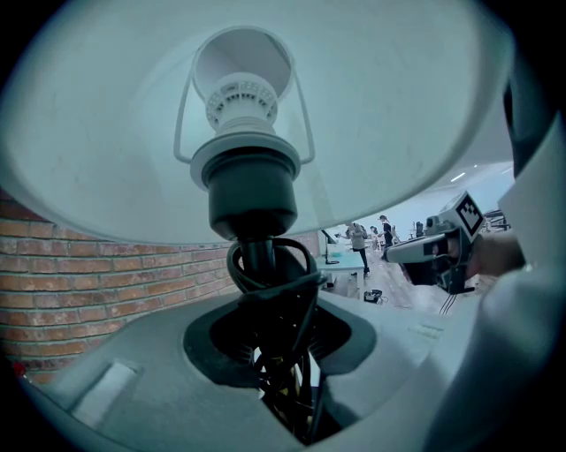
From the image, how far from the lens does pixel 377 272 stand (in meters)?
2.889

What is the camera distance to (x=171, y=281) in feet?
1.537

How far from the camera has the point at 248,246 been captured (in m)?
0.079

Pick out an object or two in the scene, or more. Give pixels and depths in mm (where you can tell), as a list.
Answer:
- dark stem (258, 259): 79 mm
- black socket (252, 190)
- black cord (302, 278)

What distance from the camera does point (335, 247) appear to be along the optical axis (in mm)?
2427

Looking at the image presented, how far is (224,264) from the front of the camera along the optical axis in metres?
0.749

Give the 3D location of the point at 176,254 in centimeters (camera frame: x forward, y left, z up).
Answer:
(51.8, 48.9, -14.0)

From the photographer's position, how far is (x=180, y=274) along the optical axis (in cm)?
51.7

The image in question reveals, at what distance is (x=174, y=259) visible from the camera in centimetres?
50.6

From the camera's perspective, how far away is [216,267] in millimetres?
695

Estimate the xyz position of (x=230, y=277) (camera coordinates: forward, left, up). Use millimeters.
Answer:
(764, 319, -330)
